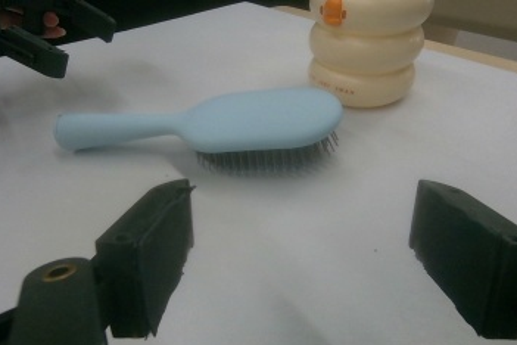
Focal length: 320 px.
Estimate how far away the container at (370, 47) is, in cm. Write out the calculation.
Real span ≈ 9.0 cm
Opposite edges: (312, 54), (417, 54)
Span in pixels = 417 − 312 = 105 px
Depth = focal length × real span / span in pixels = 320 × 9.0 / 105 = 27.4 cm
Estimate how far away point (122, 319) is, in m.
0.067
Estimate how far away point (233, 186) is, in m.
0.228
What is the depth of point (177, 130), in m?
0.230
